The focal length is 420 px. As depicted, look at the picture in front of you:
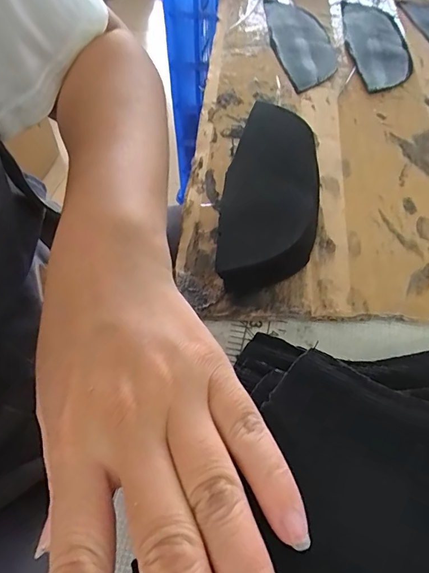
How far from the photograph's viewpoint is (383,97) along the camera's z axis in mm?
298

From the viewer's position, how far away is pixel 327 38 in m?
0.345

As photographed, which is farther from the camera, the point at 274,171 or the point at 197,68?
the point at 197,68

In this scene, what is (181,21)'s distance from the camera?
531 millimetres

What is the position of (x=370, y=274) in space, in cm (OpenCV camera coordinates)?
(7.7, -0.6, 20.9)

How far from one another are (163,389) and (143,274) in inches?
2.00

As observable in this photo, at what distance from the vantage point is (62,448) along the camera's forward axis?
0.135 metres

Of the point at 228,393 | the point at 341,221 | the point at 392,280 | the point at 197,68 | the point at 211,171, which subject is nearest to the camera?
the point at 228,393

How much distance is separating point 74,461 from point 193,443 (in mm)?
38

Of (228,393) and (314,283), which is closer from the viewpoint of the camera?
(228,393)

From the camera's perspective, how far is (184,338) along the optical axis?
0.155 metres

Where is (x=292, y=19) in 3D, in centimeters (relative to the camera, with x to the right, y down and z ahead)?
(6.7, -23.0, 36.6)

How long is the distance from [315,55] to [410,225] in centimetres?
18.1

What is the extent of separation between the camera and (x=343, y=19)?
368 mm

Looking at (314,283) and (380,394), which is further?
(314,283)

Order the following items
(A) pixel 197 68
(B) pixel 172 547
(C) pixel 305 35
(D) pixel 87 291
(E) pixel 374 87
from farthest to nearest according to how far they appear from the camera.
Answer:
(A) pixel 197 68, (C) pixel 305 35, (E) pixel 374 87, (D) pixel 87 291, (B) pixel 172 547

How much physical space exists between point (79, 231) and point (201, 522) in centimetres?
11.9

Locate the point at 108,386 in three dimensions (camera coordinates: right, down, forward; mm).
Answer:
(-35, 33, 140)

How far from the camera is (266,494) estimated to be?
0.126 meters

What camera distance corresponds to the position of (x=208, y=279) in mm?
210

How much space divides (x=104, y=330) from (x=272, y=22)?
331 millimetres

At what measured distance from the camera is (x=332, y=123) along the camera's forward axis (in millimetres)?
283

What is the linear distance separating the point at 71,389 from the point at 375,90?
0.947 ft
